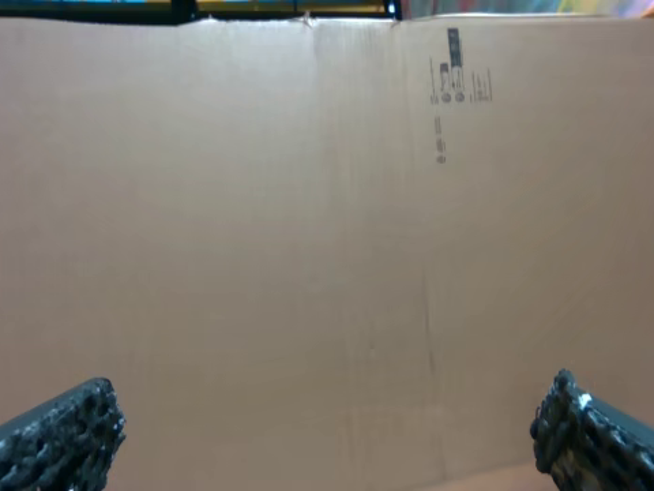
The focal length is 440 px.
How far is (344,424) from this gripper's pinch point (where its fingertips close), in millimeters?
641

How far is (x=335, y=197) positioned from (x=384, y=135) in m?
0.129

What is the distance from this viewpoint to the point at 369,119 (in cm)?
70.8

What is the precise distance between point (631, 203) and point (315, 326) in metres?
0.621

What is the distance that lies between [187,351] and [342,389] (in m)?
0.242

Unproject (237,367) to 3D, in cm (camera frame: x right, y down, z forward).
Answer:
(-13.2, 18.2, 66.1)

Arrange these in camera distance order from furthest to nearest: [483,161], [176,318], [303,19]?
[483,161]
[303,19]
[176,318]

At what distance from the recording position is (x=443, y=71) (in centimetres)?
73.2

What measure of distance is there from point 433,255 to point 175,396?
1.480 ft

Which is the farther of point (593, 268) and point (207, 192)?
point (593, 268)

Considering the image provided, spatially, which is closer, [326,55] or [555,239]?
[326,55]

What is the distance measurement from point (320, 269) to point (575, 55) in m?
0.599

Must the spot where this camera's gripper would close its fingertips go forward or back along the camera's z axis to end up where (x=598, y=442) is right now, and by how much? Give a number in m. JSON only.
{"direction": "back", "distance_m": 0.019}

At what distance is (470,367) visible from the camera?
73.0cm

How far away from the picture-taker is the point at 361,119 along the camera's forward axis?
2.313 ft

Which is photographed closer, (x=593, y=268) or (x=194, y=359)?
(x=194, y=359)

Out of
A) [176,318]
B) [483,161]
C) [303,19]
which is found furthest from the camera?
[483,161]

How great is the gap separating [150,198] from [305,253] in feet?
0.788

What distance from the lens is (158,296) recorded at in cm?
64.4

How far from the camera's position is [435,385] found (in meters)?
0.717

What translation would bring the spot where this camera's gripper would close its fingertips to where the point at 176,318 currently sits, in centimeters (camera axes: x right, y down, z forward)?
(-22.0, 7.2, 55.2)

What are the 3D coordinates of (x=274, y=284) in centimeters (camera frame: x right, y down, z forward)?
(-7.9, 5.9, 67.5)

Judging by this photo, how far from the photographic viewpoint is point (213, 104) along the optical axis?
26.16 inches

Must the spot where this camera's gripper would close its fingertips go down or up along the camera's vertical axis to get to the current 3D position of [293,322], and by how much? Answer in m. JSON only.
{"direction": "down", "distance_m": 0.084}

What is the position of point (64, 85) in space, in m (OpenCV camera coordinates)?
(-0.370, -0.226, 0.629)

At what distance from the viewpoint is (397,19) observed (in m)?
0.731

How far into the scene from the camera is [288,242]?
681 mm
